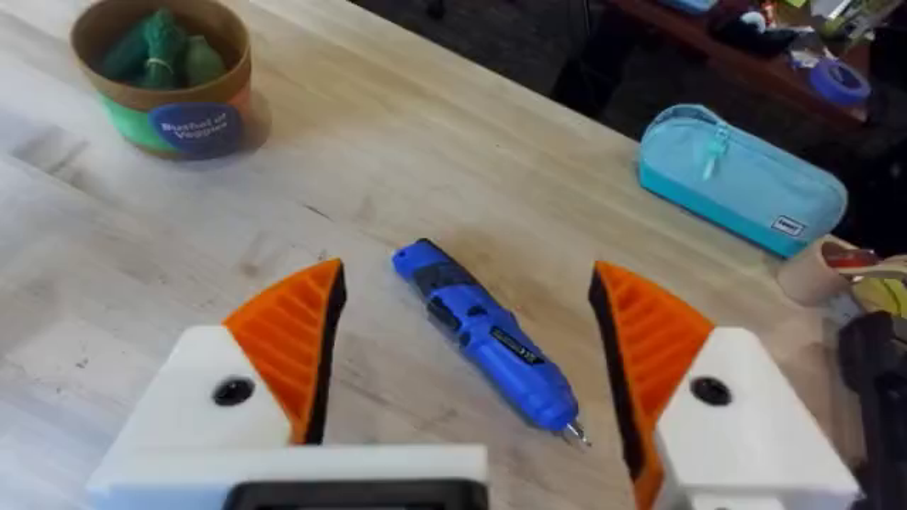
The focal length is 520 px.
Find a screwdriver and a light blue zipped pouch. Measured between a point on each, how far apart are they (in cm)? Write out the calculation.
Screwdriver: at (488, 337), depth ≈ 43.1 cm
Light blue zipped pouch: at (739, 179), depth ≈ 57.0 cm
Difference across the image ≈ 32.1 cm
Depth difference = 57.0 − 43.1 = 13.9 cm
Distance = √(difference across the image² + depth difference²) = √(32.1² + 13.9²) = 35.0 cm
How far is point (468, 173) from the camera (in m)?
0.57
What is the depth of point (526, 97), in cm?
64.8
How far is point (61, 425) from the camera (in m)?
0.36
